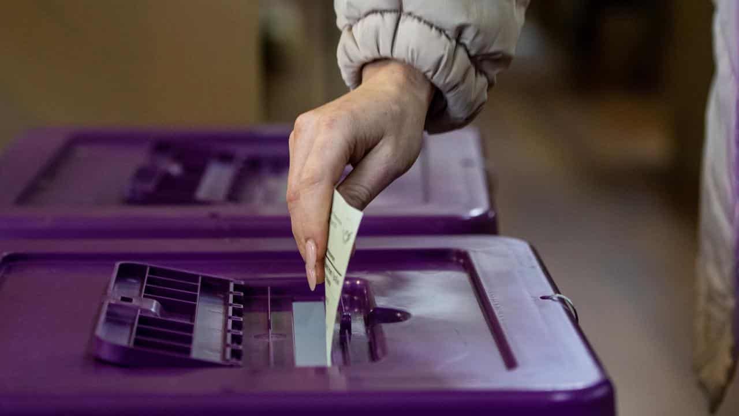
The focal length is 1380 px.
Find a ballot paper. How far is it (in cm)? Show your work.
Location: (338, 257)
Edges: (328, 364), (343, 197)
Apparent size = sqrt((343 - 328)^2 + (364 - 197)^2) = 168 px
Physical size: about 14.5 cm
Depth = focal length * physical size / apparent size = 1380 * 14.5 / 168 = 119.1 cm
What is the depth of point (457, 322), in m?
1.325
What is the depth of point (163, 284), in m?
1.398
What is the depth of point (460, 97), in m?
1.446
